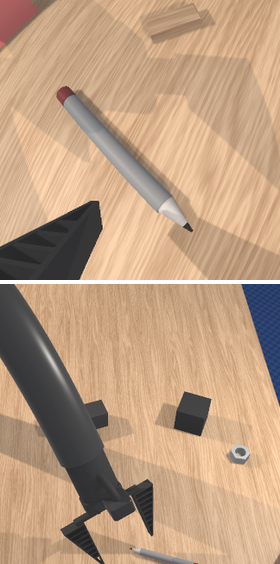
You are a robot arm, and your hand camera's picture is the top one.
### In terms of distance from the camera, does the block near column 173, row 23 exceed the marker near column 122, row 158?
Yep.

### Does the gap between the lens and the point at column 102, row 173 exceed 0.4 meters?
Nope.

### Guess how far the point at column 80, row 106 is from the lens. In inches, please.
Roughly 6.4 inches.

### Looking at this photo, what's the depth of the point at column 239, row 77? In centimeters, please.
The point at column 239, row 77 sits about 14.5 centimeters away.

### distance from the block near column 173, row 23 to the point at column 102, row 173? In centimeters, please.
It's about 10.4 centimeters.

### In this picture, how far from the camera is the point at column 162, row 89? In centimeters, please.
It's 15.9 centimeters away.

